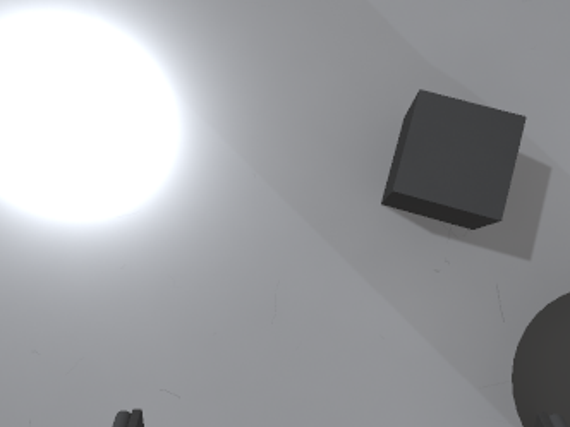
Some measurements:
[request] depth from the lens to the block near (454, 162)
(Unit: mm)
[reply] 197 mm from the camera.
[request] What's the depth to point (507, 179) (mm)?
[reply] Roughly 196 mm from the viewpoint.
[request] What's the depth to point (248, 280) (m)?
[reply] Point (248, 280) sits about 0.231 m away.
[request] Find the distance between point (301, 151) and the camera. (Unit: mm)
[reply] Roughly 235 mm.
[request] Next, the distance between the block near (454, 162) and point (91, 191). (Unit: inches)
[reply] ~5.3 in
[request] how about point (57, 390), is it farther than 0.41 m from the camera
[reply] no
